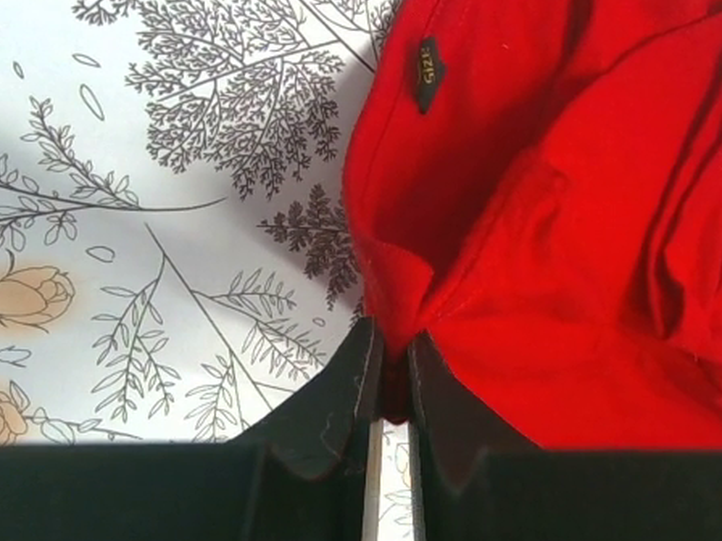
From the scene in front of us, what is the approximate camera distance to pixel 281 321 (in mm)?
203

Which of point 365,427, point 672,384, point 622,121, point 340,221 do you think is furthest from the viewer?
point 672,384

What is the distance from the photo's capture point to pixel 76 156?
0.157m

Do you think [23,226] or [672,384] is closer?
[23,226]

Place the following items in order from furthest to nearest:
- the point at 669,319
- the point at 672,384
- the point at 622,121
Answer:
the point at 672,384 → the point at 669,319 → the point at 622,121

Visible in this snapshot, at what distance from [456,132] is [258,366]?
99mm

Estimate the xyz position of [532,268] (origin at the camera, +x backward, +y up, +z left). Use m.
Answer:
(-0.233, 0.001, -0.064)

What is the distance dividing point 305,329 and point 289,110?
2.80 inches

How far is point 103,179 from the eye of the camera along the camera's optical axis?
0.532ft

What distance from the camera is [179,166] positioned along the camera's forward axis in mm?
170

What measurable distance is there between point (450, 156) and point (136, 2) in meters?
0.103

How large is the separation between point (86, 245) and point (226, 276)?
39mm

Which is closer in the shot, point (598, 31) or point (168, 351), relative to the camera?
point (168, 351)

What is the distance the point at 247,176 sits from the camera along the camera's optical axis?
0.180 metres

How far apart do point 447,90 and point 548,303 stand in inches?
3.79

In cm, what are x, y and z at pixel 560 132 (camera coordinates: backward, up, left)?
(-21.6, 4.8, -7.0)

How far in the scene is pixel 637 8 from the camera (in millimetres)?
218

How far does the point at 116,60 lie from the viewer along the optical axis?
6.03 inches

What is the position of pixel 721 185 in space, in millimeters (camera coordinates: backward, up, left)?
(-271, 38, -161)

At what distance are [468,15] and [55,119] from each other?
120 millimetres

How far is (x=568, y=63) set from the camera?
0.694 ft

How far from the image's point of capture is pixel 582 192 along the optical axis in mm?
235

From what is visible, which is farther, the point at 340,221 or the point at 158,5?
the point at 340,221
